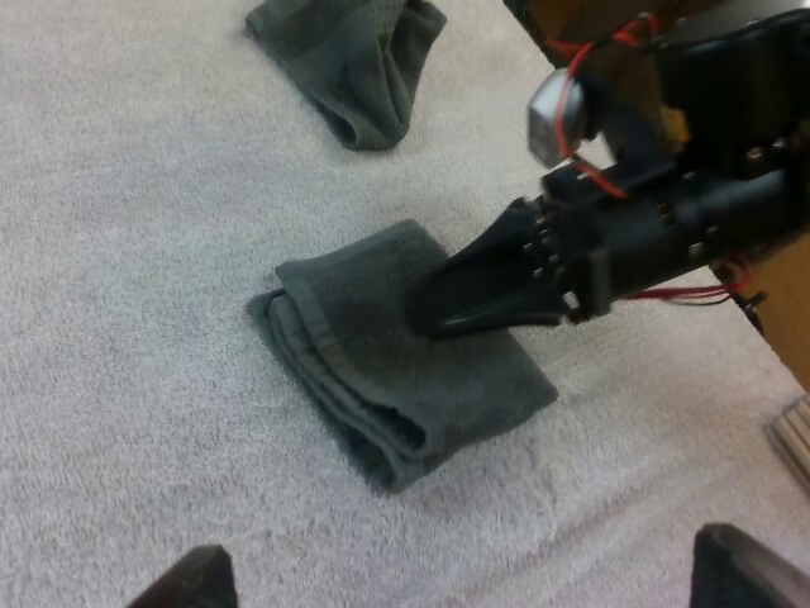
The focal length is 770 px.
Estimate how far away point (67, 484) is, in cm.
31.4
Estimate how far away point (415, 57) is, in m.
0.524
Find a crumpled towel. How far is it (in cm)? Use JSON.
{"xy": [356, 57], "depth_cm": 50.9}
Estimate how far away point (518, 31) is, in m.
0.649
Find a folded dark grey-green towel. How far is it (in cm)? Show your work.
Position in the image: (380, 366)
Endpoints: (327, 254), (470, 444)
Span in the image = √((470 − 327)² + (444 − 254)²) = 238 px
Actual span ≈ 13.0 cm
Depth = focal length × actual span ÷ span in the image = 770 × 13.0 ÷ 238 = 42.1 cm
